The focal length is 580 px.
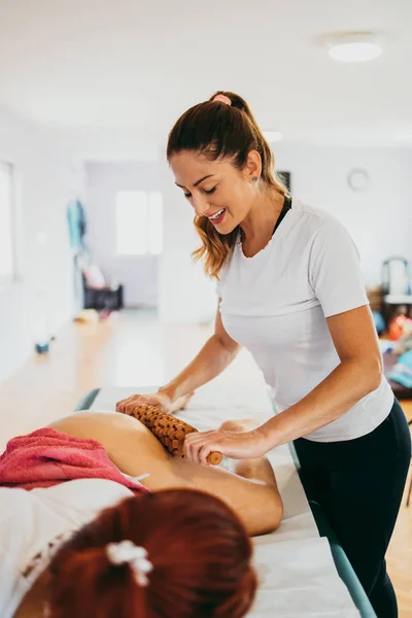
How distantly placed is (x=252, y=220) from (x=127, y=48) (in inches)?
98.3

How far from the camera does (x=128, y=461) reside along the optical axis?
1256 mm

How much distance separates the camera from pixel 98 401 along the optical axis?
6.96 ft

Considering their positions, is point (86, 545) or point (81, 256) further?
point (81, 256)

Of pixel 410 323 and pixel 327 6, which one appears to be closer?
pixel 327 6

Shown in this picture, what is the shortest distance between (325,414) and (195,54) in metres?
2.88

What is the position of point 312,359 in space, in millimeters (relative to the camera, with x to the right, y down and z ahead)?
(221, 106, 1202)

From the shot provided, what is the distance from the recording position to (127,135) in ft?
20.8

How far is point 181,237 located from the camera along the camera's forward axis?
22.7 feet

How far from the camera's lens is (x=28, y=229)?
557 centimetres

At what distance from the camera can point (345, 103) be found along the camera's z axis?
4.72 meters

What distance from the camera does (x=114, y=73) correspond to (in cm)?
379

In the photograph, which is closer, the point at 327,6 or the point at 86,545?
the point at 86,545

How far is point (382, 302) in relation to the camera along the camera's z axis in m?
6.86

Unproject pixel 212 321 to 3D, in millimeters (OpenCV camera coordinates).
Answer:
(82, 158, 7133)

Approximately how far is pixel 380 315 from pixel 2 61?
463 cm

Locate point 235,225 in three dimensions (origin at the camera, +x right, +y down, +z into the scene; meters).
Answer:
(0.06, -0.17, 1.17)

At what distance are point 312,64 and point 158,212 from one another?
5.80 metres

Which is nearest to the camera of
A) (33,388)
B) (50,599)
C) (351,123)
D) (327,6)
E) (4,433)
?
(50,599)

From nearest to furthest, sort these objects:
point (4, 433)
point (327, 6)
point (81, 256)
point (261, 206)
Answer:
point (261, 206), point (327, 6), point (4, 433), point (81, 256)

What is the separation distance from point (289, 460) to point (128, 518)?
3.62ft

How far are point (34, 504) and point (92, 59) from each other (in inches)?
125

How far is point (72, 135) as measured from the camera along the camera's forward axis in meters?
6.37
